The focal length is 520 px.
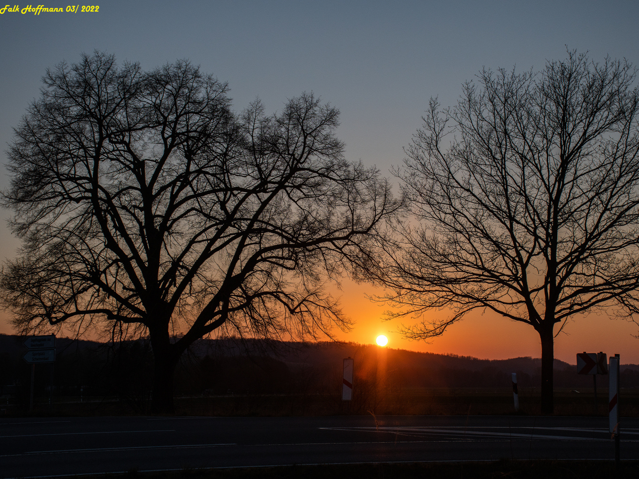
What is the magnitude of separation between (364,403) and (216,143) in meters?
10.6

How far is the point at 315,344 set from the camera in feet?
62.7

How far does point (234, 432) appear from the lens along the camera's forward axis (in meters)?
9.59

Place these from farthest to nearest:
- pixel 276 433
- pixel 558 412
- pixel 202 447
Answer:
pixel 558 412
pixel 276 433
pixel 202 447

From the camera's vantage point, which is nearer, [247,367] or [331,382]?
[331,382]

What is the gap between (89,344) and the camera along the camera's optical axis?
1816cm

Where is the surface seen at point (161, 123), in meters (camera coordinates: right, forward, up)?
(-5.80, 19.24, 4.27)

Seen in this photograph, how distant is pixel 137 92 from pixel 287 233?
24.2 feet

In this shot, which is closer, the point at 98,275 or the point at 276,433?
the point at 276,433

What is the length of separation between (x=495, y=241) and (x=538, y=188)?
7.17ft

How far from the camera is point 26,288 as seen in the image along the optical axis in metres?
16.2

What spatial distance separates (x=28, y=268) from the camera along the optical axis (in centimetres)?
1635

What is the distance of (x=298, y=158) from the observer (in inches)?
790

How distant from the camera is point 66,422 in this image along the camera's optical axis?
1139 cm

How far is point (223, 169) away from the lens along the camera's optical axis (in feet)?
62.7

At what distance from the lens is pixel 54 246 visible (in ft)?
54.3

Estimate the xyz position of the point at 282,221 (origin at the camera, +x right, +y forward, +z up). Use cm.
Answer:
(-137, 1898, 65)

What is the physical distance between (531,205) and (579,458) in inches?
403

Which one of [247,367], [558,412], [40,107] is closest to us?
[558,412]

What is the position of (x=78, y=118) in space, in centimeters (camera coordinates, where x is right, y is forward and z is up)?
(-828, 1800, 415)

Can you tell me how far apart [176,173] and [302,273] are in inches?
237

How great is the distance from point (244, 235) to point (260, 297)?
2291mm
